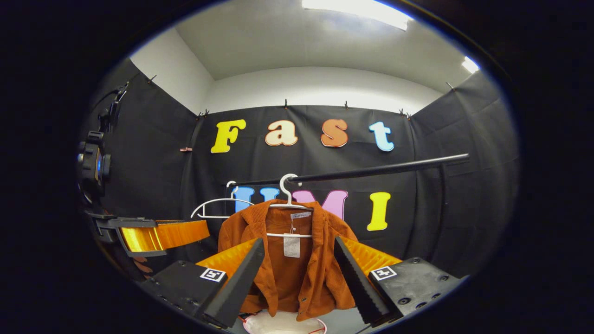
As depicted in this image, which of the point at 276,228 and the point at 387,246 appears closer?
the point at 276,228

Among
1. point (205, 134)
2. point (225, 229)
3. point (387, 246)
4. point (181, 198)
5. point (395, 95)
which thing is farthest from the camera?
point (395, 95)

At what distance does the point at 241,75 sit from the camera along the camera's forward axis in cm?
187.1

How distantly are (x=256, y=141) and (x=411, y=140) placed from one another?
1325 mm

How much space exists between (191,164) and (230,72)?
2018 mm

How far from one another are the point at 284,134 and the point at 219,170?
586 mm

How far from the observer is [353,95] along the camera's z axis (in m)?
1.61

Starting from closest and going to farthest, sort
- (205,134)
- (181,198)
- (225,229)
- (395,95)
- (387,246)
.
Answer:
(225,229) → (387,246) → (181,198) → (205,134) → (395,95)

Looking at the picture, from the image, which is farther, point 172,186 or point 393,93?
point 393,93

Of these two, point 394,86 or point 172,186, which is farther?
point 394,86

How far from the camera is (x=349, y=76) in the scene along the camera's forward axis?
69.40 inches

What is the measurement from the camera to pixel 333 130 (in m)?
1.07

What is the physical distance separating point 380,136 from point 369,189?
1.686 ft

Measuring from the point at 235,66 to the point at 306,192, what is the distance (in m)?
2.49

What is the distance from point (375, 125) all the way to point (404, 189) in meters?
0.63

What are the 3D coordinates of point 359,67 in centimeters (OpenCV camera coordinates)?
(107.0, -202.3, 179.5)

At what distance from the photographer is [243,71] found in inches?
72.61

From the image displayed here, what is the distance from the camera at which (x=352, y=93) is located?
1.62m

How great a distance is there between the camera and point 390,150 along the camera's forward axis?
0.99 meters

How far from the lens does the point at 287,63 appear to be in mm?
1798

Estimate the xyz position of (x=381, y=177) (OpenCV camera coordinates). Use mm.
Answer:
(579, 57, 917)

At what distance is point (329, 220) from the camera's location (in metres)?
0.40

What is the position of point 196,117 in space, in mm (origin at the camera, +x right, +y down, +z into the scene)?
(-1007, -606, 1127)
